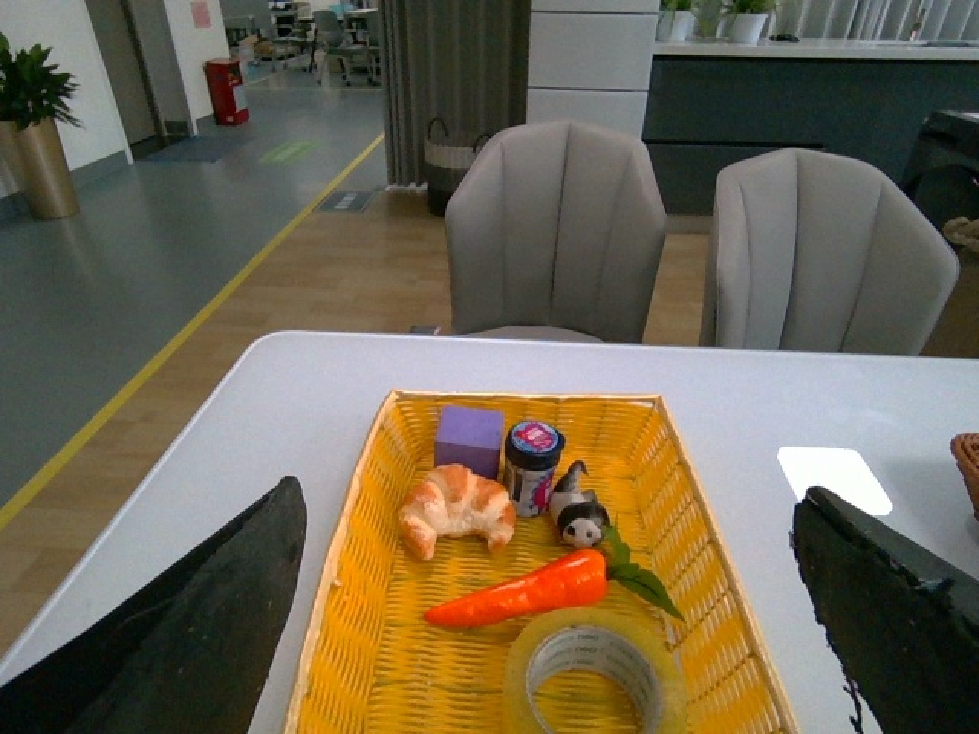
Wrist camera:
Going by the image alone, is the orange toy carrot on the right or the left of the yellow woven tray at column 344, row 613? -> right
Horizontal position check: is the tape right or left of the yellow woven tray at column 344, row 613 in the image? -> right
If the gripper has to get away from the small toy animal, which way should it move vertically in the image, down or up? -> up
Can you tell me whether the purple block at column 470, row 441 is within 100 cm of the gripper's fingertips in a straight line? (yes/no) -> Yes.
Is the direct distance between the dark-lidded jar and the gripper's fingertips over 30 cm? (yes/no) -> Yes.
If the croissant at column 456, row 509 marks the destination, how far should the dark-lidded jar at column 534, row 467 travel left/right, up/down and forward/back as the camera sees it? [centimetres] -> 6.4 left / 3.5 down / 0.1 forward
